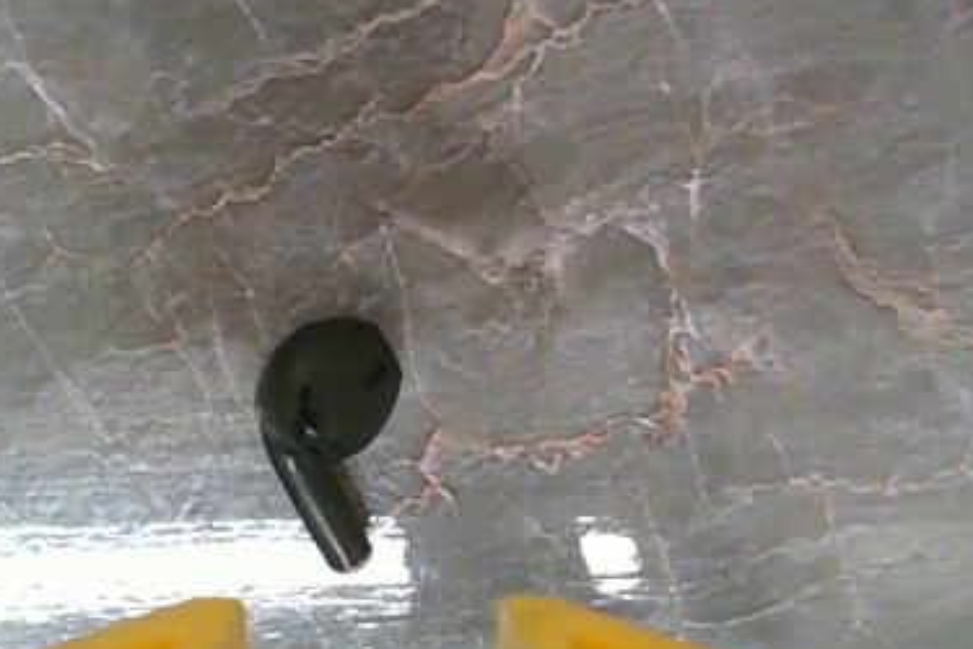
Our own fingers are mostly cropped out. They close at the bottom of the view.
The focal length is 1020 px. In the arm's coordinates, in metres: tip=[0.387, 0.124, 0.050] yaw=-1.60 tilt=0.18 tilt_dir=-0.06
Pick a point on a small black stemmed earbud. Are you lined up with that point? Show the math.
Small black stemmed earbud: at (325, 395)
Going straight down, the gripper lands at: (369, 472)
Error right in the picture ≈ -0.005 m
Error up in the picture ≈ 0.013 m
Picture right, in the arm's axes = (cos(yaw), sin(yaw)) = (cos(-1.60), sin(-1.60)) = (-0.029, -1.000)
Picture up, in the arm's axes = (-sin(yaw), cos(yaw)) = (1.000, -0.029)
Move = error right × picture right + error up × picture up = -0.005 × (-0.029, -1.000) + 0.013 × (1.000, -0.029) = (0.013, 0.005) m
Target = tip + move = (0.387, 0.124) + (0.013, 0.005) = (0.400, 0.129) m
Distance to move = √(0.013² + 0.005²) = 0.014 m
Lined up (within 0.02 m)? 0.014 < 0.02, so yes
